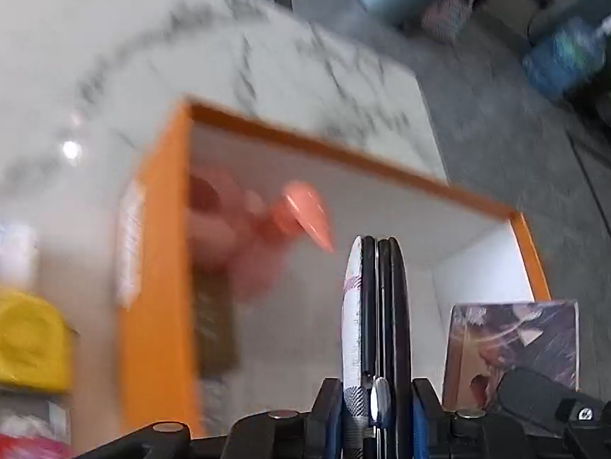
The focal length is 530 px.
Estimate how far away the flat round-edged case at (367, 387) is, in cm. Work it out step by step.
True size ≈ 1.8 cm
Opposite edges: (341, 387), (411, 387)
Apparent size = 411 - 341 = 70 px
Depth = focal length · true size / apparent size = 530 · 1.8 / 70 = 13.6 cm
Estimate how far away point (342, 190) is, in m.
0.318
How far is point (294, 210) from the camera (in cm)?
26.7
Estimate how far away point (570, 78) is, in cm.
238.4
